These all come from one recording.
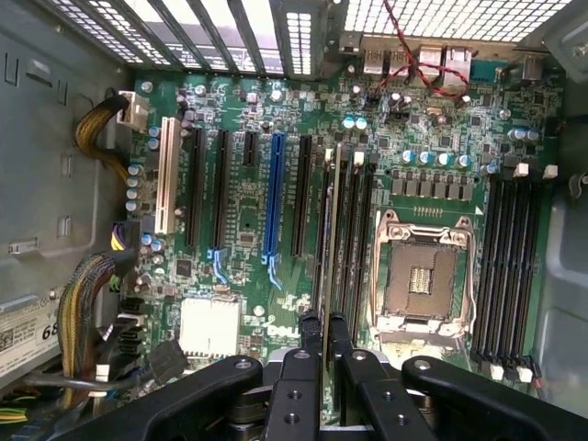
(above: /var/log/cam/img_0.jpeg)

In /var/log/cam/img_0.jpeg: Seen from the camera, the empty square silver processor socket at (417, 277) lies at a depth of 0.273 meters.
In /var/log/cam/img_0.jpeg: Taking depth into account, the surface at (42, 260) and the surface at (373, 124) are 0.236 meters apart.
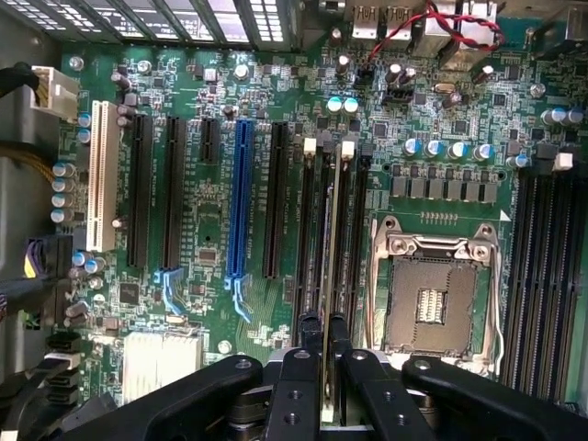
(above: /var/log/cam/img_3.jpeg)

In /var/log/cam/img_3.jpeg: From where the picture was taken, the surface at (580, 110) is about 0.205 meters away.
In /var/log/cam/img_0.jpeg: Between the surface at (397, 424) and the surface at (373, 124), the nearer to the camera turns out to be the surface at (397, 424).
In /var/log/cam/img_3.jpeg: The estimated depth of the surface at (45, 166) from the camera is 0.211 meters.
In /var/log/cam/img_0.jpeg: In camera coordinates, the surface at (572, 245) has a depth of 0.249 meters.
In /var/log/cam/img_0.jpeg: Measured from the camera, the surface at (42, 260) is 0.207 meters away.
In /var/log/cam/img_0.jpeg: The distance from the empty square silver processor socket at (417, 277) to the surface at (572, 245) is 0.106 meters.
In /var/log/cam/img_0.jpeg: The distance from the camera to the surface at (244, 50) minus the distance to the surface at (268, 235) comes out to -0.038 meters.
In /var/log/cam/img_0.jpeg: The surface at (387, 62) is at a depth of 0.260 meters.
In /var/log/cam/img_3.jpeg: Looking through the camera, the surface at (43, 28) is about 0.200 meters away.
